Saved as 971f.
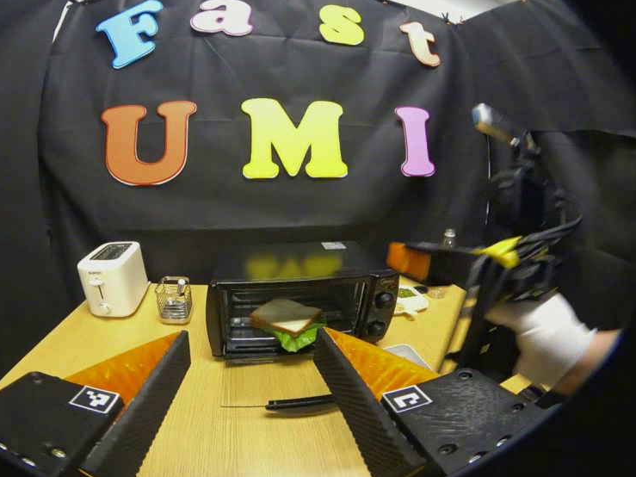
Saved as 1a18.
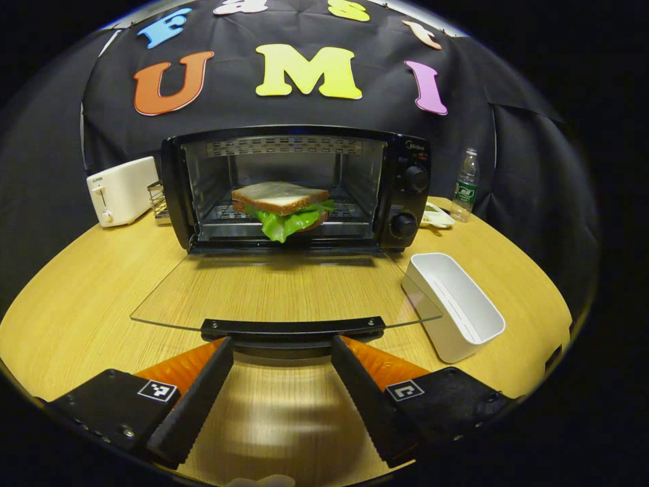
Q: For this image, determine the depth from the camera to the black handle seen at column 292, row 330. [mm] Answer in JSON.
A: {"result_mm": 139}
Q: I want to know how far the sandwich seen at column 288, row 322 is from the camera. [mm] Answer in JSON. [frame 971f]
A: {"result_mm": 446}
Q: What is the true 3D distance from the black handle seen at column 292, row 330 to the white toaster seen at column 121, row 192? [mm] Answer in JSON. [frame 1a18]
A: {"result_mm": 464}
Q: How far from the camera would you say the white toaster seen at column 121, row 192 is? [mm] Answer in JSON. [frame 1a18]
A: {"result_mm": 288}
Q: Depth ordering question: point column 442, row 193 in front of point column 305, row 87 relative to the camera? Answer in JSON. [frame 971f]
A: {"result": false}
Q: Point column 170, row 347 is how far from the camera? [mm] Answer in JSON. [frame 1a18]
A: {"result_mm": 137}
